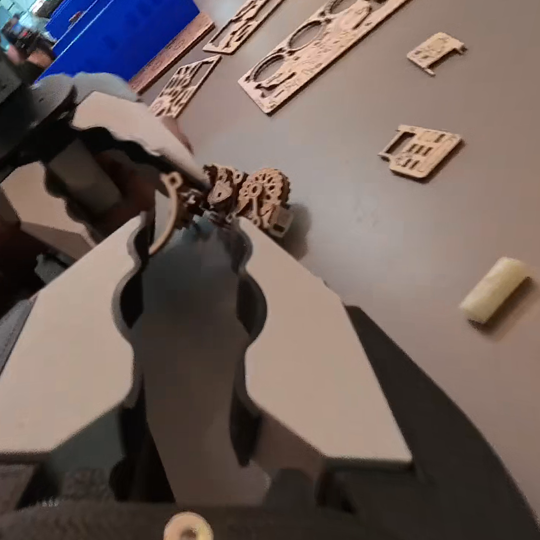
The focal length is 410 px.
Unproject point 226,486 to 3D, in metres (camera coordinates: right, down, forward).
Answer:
(-0.022, 0.094, 0.182)

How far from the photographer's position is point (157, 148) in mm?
172

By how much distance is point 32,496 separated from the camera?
5.5 centimetres

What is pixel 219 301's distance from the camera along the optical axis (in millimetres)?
246

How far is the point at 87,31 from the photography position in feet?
1.820

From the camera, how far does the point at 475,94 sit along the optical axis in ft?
0.769

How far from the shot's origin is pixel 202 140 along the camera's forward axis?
37.7 cm

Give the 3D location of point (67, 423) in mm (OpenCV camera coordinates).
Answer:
(-34, 25, 63)

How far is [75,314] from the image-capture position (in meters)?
0.083

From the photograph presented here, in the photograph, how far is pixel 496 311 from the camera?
170 millimetres

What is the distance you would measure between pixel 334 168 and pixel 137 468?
0.675ft

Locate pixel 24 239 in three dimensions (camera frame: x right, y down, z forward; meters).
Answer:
(-0.237, -0.029, 0.352)

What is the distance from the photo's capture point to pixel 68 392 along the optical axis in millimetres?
67
